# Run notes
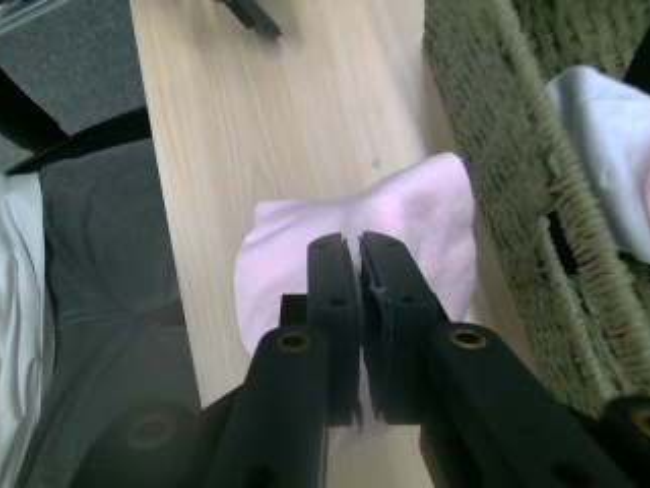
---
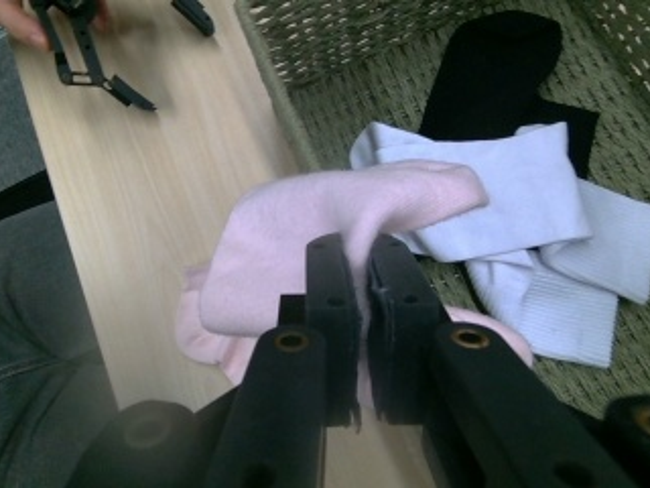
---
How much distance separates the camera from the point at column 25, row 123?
about 116.0cm
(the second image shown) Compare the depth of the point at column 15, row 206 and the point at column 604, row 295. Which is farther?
the point at column 15, row 206
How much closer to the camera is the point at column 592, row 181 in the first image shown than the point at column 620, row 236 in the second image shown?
8.2cm
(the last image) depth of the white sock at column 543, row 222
about 28.8cm
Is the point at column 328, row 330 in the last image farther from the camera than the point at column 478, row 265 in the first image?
no
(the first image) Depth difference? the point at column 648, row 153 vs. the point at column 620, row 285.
about 7.5cm
